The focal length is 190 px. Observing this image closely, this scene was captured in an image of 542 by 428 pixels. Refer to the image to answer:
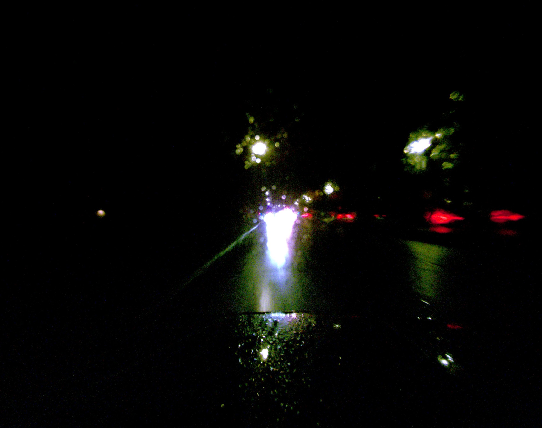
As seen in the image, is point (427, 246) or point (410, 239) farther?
point (410, 239)

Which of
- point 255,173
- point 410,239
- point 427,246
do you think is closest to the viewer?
point 427,246

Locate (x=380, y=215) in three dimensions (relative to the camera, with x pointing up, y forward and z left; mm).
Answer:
(119, 32836, -18764)

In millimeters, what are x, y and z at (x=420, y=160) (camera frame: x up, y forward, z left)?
(10903, 37070, -28908)

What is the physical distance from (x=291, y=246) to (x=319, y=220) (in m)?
22.8

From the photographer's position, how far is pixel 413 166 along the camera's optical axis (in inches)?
1532

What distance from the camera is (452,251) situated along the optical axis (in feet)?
23.7

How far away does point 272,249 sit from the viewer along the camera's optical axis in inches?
359

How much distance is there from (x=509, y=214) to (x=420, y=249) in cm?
282

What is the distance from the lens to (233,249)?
962cm

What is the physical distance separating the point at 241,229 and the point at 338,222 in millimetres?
11989

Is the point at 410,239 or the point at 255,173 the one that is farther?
the point at 255,173

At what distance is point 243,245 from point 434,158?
40.4 metres

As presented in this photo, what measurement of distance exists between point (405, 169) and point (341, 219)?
20.6 meters

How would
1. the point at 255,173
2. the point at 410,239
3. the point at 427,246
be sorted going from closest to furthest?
1. the point at 427,246
2. the point at 410,239
3. the point at 255,173

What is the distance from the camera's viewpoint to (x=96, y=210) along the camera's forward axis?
31.9 meters

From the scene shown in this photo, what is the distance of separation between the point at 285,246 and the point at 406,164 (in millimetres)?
44225

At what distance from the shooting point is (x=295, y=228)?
2095 centimetres

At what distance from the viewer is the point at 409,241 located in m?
9.56

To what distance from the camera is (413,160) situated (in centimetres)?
3906

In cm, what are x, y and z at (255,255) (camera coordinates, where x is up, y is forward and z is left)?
(-162, 780, 67)

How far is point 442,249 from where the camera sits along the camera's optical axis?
7.70 m
